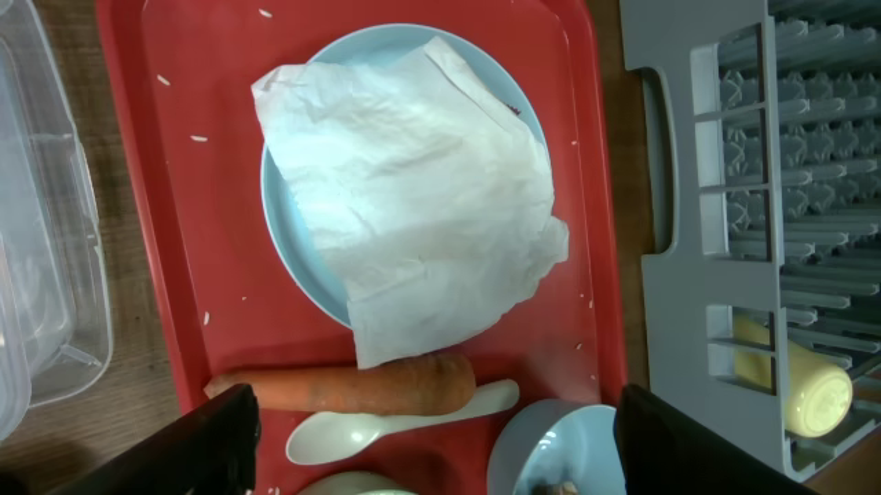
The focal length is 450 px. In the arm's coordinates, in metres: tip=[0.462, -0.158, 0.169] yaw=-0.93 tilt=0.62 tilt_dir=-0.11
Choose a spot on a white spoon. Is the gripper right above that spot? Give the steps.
White spoon: at (332, 435)
Going straight down, the gripper lands at: (305, 302)
Error right in the image ≈ 0.014 m
Error up in the image ≈ -0.075 m
Image right, in the arm's axes = (cos(yaw), sin(yaw)) = (cos(-0.93), sin(-0.93)) = (0.598, -0.802)
Image up, in the arm's axes = (-sin(yaw), cos(yaw)) = (0.802, 0.598)
Move = error right × image right + error up × image up = 0.014 × (0.598, -0.802) + (-0.075) × (0.802, 0.598) = (-0.052, -0.056) m
Target = tip + move = (0.462, -0.158) + (-0.052, -0.056) = (0.410, -0.214) m
Distance to move = √((-0.052)² + (-0.056)²) = 0.076 m
Lined up (within 0.02 m)? 0.076 ≥ 0.02, so no
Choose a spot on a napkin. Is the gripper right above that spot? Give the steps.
Napkin: at (410, 158)
Going straight down, the gripper lands at: (305, 302)
Error right in the image ≈ 0.048 m
Error up in the image ≈ 0.079 m
Image right, in the arm's axes = (cos(yaw), sin(yaw)) = (cos(-0.93), sin(-0.93)) = (0.598, -0.802)
Image up, in the arm's axes = (-sin(yaw), cos(yaw)) = (0.802, 0.598)
Move = error right × image right + error up × image up = 0.048 × (0.598, -0.802) + 0.079 × (0.802, 0.598) = (0.092, 0.009) m
Target = tip + move = (0.462, -0.158) + (0.092, 0.009) = (0.554, -0.149) m
Distance to move = √(0.092² + 0.009²) = 0.092 m
Lined up (within 0.02 m)? 0.092 ≥ 0.02, so no
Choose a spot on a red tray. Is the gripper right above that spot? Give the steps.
Red tray: at (207, 43)
Going straight down, the gripper lands at: (305, 302)
Error right in the image ≈ -0.049 m
Error up in the image ≈ 0.135 m
Image right, in the arm's axes = (cos(yaw), sin(yaw)) = (cos(-0.93), sin(-0.93)) = (0.598, -0.802)
Image up, in the arm's axes = (-sin(yaw), cos(yaw)) = (0.802, 0.598)
Move = error right × image right + error up × image up = -0.049 × (0.598, -0.802) + 0.135 × (0.802, 0.598) = (0.079, 0.120) m
Target = tip + move = (0.462, -0.158) + (0.079, 0.120) = (0.541, -0.038) m
Distance to move = √(0.079² + 0.120²) = 0.144 m
Lined up (within 0.02 m)? 0.144 ≥ 0.02, so no
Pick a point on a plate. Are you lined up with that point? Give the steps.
Plate: at (375, 46)
Going straight down, the gripper lands at: (305, 302)
Error right in the image ≈ 0.032 m
Error up in the image ≈ 0.140 m
Image right, in the arm's axes = (cos(yaw), sin(yaw)) = (cos(-0.93), sin(-0.93)) = (0.598, -0.802)
Image up, in the arm's axes = (-sin(yaw), cos(yaw)) = (0.802, 0.598)
Move = error right × image right + error up × image up = 0.032 × (0.598, -0.802) + 0.140 × (0.802, 0.598) = (0.131, 0.058) m
Target = tip + move = (0.462, -0.158) + (0.131, 0.058) = (0.593, -0.100) m
Distance to move = √(0.131² + 0.058²) = 0.143 m
Lined up (within 0.02 m)? 0.143 ≥ 0.02, so no
